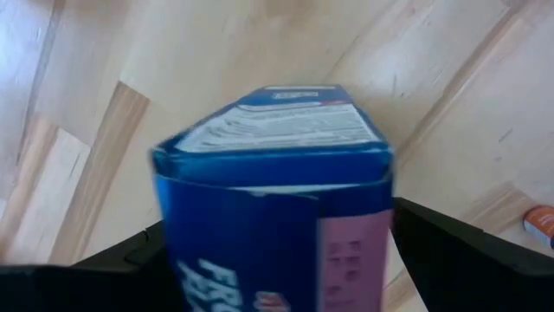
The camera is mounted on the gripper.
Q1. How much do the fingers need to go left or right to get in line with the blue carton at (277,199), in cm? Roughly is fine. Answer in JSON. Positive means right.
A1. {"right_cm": -1}

